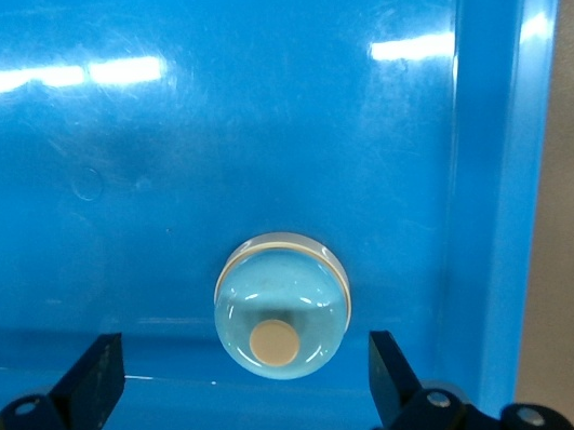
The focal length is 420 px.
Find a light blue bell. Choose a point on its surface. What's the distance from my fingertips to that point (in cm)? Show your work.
Where the fingertips would meet: at (245, 339), depth ≈ 16.4 cm
Light blue bell: at (281, 303), depth ≈ 16.9 cm
Forward = object depth - fingertip depth = 16.9 - 16.4 = 0.5 cm
Right of the fingertips ≈ 1.4 cm
Down from the fingertips ≈ -1.3 cm
Distance = √(forward² + right² + down²) = √(0.5² + 1.4² + (-1.3)²) = 2.0 cm
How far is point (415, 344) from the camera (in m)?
0.203
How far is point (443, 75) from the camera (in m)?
0.175
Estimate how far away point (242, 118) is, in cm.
18.9
